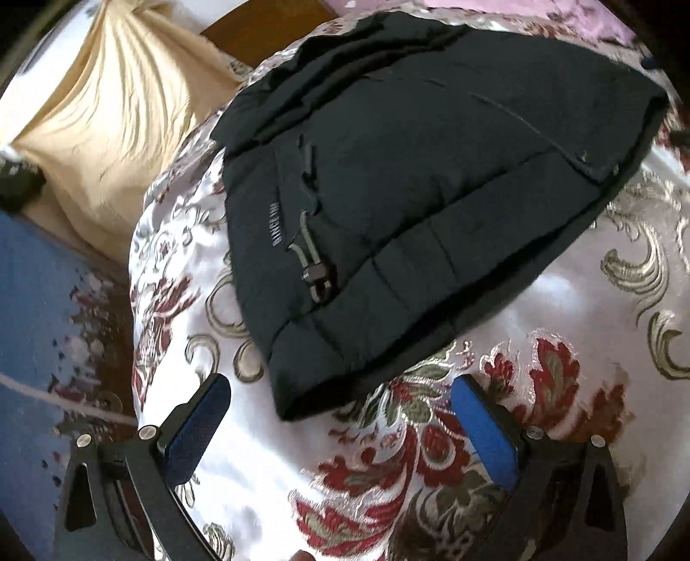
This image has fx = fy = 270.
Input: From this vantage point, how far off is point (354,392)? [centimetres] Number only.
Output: 12.2
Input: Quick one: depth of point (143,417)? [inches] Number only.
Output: 6.7
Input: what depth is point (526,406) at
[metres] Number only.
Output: 0.085
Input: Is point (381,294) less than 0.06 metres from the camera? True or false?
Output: False.
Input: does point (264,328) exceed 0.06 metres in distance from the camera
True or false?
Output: True.
